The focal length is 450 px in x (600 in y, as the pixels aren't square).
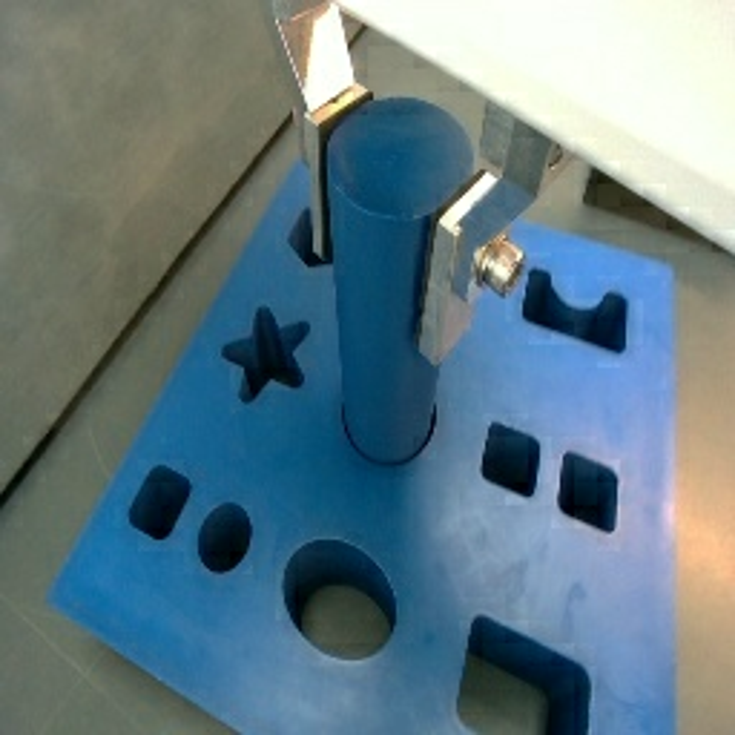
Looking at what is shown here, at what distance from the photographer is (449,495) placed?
0.188 meters

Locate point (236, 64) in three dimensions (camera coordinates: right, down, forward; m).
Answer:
(-0.104, -0.197, 0.382)

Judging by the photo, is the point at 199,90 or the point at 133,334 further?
the point at 199,90

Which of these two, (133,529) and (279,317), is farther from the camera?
(279,317)

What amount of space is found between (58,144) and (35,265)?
0.199ft

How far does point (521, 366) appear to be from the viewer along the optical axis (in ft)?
0.705

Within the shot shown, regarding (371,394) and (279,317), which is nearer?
(371,394)

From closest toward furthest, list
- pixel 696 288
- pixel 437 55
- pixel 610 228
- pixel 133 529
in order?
pixel 437 55
pixel 133 529
pixel 696 288
pixel 610 228

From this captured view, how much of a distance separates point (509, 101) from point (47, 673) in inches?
10.31

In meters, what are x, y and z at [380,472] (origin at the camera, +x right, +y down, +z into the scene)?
(0.009, 0.033, 0.194)

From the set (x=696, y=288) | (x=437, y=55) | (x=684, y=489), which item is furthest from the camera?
(x=696, y=288)

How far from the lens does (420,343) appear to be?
14.0 cm

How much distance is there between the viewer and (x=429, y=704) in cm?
15.5

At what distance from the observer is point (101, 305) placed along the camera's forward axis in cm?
30.1

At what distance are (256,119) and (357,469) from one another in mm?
301

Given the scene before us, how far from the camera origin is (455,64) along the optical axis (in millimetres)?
83

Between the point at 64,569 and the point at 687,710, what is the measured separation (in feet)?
0.871

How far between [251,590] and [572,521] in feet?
0.426

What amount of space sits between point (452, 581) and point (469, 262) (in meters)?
0.101

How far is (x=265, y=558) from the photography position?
181 millimetres

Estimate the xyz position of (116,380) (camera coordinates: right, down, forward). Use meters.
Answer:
(-0.157, 0.005, 0.289)

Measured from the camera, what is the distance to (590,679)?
156 mm

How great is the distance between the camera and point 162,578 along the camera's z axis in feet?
0.587
